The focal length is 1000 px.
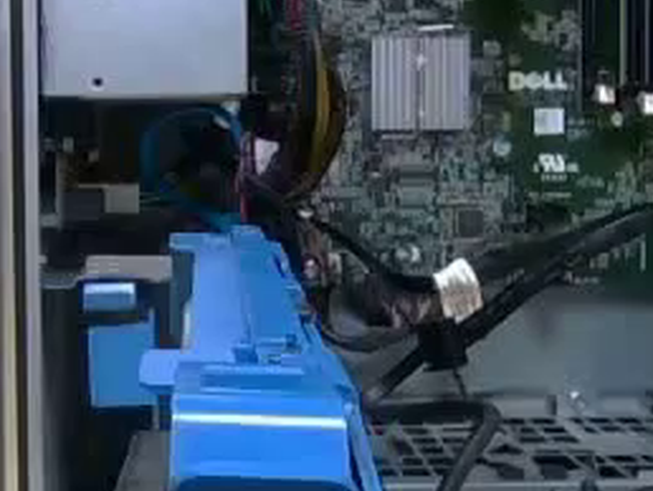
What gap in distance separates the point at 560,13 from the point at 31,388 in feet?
0.952

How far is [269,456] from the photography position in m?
0.110

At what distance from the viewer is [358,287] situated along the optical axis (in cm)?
46.2

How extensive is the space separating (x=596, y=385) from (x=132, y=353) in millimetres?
262

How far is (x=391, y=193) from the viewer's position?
45.7 cm

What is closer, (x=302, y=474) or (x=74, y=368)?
(x=302, y=474)

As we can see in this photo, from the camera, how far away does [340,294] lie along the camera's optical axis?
46.5cm

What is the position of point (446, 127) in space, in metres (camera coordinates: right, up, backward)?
(0.051, 0.052, -0.452)

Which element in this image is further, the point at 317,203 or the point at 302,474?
the point at 317,203

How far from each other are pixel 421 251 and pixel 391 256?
1.4 cm

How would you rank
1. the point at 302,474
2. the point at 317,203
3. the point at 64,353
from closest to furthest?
the point at 302,474 < the point at 64,353 < the point at 317,203

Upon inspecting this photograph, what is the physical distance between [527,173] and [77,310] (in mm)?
231

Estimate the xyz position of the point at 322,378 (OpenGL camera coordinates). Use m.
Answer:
(-0.001, -0.017, -0.133)

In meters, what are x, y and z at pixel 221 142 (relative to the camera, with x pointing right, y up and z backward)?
(-0.039, 0.038, -0.370)

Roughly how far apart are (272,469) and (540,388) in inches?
15.75

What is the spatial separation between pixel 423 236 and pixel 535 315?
0.224 feet

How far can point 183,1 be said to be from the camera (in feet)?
0.965

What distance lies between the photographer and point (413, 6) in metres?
0.448

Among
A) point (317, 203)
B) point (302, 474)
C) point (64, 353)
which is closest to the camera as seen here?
point (302, 474)

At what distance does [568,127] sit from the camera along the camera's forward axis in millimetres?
466

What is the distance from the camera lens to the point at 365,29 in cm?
44.6

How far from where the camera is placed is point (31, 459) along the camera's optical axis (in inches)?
11.78
